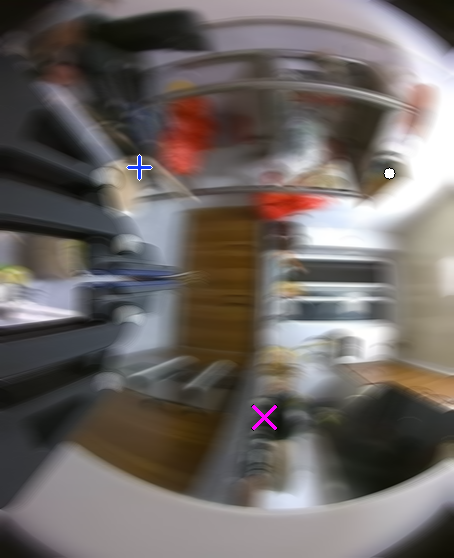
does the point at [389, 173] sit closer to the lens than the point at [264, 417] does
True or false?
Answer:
True
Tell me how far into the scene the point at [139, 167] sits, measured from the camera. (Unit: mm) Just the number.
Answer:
866
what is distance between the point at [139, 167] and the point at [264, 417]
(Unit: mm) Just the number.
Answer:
1400
